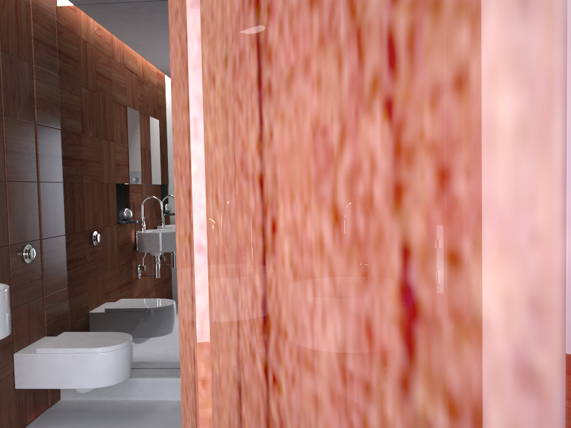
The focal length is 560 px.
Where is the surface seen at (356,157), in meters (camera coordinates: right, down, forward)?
(0.03, -0.02, 0.24)

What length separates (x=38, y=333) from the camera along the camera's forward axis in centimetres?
299

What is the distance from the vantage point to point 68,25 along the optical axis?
10.8 ft

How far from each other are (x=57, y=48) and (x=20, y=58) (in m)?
0.44

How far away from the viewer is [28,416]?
287 cm

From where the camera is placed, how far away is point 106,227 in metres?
3.33

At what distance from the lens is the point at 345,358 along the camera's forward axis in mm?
251

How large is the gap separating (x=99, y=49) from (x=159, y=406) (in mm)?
2098

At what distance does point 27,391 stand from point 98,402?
1.43 feet

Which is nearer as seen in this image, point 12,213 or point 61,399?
point 12,213

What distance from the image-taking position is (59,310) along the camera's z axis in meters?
3.24

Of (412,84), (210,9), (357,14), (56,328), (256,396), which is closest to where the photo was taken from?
(412,84)

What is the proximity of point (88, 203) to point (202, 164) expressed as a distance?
9.97 ft

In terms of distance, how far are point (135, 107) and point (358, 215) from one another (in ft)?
10.6

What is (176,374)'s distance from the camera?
3.25 m

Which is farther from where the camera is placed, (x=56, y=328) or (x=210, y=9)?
(x=56, y=328)

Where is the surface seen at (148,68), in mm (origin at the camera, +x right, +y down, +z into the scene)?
(-810, -858, 3269)

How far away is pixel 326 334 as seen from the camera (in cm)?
27

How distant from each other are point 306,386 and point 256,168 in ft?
0.45

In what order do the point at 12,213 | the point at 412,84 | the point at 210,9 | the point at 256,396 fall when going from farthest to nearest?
the point at 12,213 → the point at 210,9 → the point at 256,396 → the point at 412,84

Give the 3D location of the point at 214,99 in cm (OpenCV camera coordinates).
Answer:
(-6, -9, 44)

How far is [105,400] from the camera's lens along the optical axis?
320 centimetres

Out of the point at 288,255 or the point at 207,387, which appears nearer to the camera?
the point at 288,255
